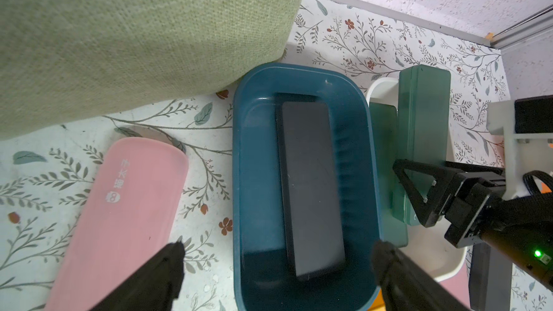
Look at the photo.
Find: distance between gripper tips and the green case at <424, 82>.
Roughly 275 millimetres
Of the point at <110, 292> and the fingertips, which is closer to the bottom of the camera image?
The point at <110, 292>
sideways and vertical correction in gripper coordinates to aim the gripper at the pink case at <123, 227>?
154 millimetres to the left, 77 millimetres down
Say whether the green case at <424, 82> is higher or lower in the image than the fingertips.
Higher
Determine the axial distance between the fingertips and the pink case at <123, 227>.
Roughly 80 millimetres
